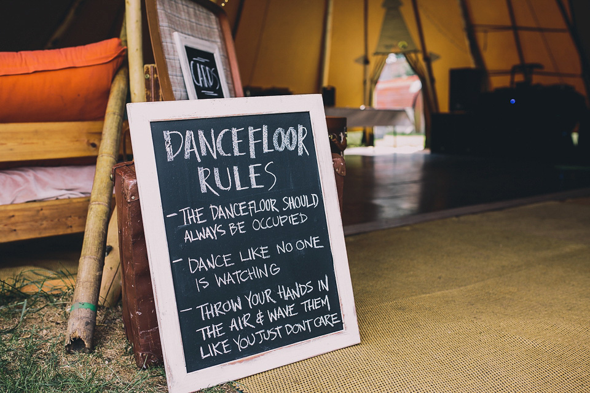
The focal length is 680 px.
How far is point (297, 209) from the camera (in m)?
1.987
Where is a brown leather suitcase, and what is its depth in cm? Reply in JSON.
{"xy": [138, 252], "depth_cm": 190.3}
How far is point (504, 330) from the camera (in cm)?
212.9
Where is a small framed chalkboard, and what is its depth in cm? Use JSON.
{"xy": [201, 67], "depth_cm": 244.0}
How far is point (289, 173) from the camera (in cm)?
198.0
